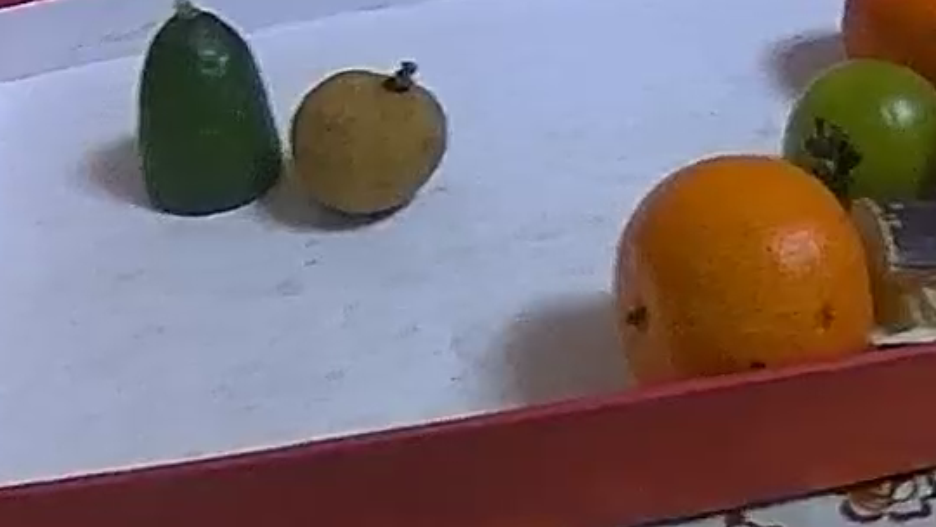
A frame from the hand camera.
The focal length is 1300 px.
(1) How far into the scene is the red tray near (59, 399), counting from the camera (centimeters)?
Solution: 21.9 cm.
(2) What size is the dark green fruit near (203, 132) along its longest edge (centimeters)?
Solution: 4.3 cm.
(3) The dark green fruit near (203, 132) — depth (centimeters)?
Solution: 24.7 cm.
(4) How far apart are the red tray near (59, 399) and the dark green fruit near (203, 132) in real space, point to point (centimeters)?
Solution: 6.2 cm.
